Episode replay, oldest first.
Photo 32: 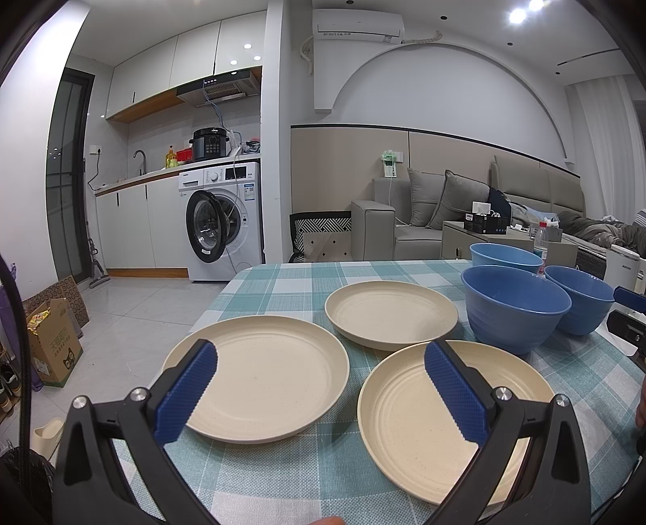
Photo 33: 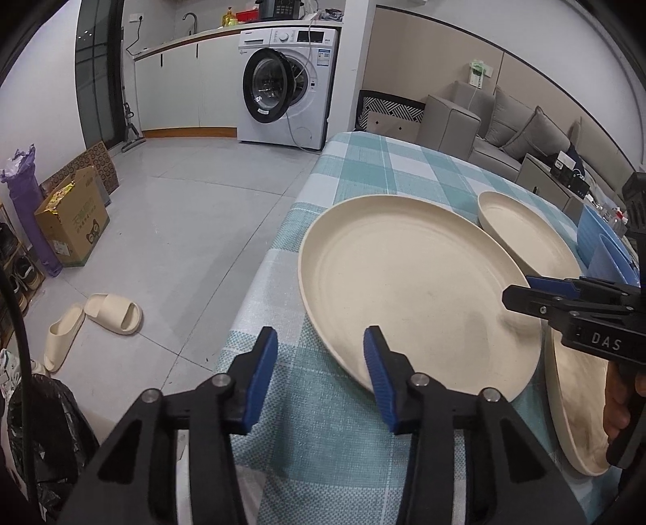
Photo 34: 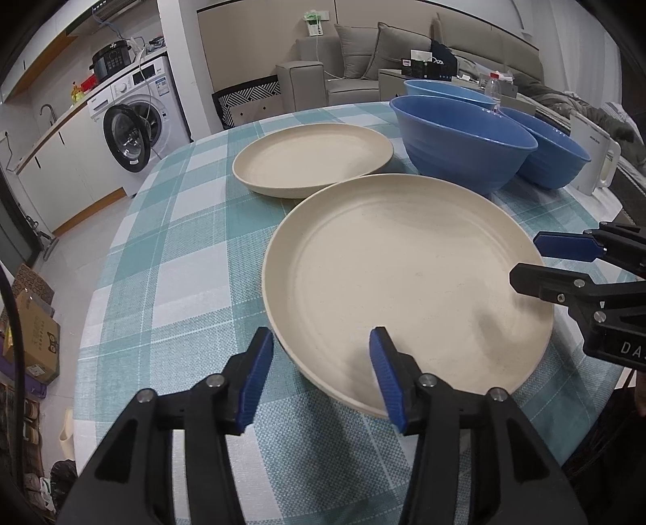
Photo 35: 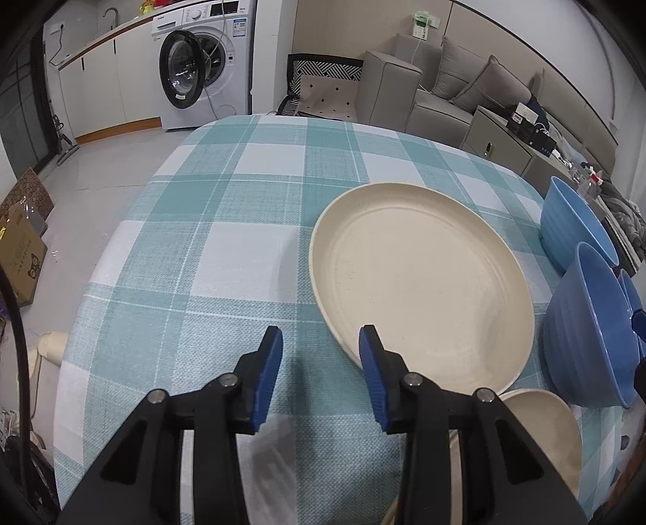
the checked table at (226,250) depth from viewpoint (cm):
18
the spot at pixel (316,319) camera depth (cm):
16
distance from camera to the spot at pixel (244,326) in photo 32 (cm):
31
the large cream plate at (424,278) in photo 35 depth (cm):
19
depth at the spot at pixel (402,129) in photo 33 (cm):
172
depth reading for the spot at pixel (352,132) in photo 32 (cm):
192
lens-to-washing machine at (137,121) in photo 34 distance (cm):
87
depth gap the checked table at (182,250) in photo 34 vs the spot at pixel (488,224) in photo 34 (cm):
5
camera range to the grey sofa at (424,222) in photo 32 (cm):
180
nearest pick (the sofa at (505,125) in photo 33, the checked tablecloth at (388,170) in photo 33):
checked tablecloth
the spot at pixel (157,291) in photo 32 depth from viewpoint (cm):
159
